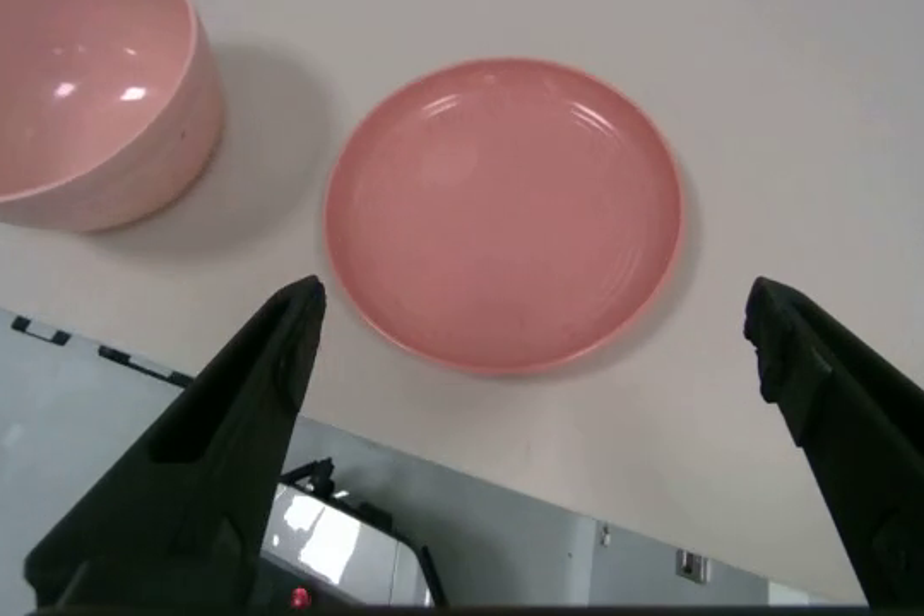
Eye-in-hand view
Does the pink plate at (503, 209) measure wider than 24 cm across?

no

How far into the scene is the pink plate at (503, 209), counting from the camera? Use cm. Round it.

It's about 29 cm away.

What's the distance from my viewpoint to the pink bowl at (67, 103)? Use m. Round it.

That's 0.31 m.

